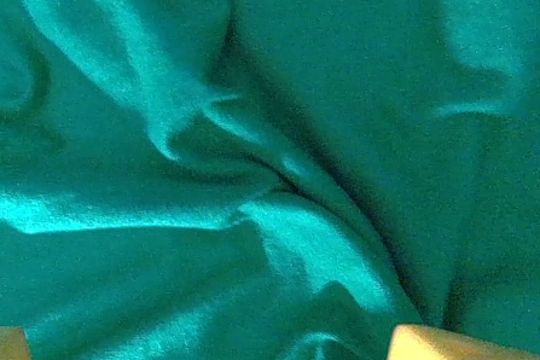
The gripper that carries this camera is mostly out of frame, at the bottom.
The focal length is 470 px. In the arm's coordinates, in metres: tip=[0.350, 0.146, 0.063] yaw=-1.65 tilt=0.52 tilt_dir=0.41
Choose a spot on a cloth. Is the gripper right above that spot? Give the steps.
Cloth: at (208, 133)
Spot straight below the gripper: (251, 288)
Gap right in the picture ≈ -0.013 m
Gap up in the picture ≈ 0.046 m
Picture right, in the arm's axes = (cos(yaw), sin(yaw)) = (cos(-1.65), sin(-1.65)) = (-0.079, -0.997)
Picture up, in the arm's axes = (-sin(yaw), cos(yaw)) = (0.997, -0.079)
Move = gap right × picture right + gap up × picture up = -0.013 × (-0.079, -0.997) + 0.046 × (0.997, -0.079) = (0.047, 0.009) m
Target = tip + move = (0.350, 0.146) + (0.047, 0.009) = (0.397, 0.155) m
Length of the move = √(0.047² + 0.009²) = 0.048 m
Lined up (within 0.02 m)? 0.048 ≥ 0.02, so no
